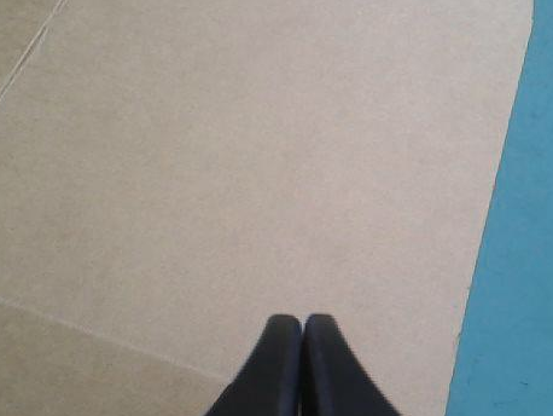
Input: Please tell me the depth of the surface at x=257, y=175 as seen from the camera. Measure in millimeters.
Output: 334 mm
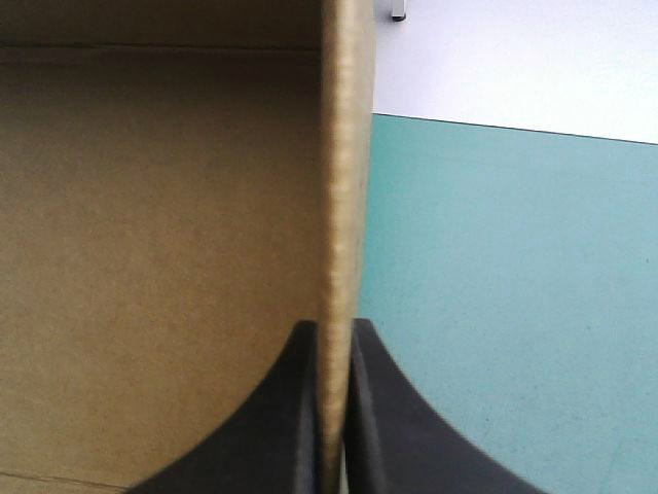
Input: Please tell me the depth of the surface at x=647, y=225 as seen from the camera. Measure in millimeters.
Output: 481 mm
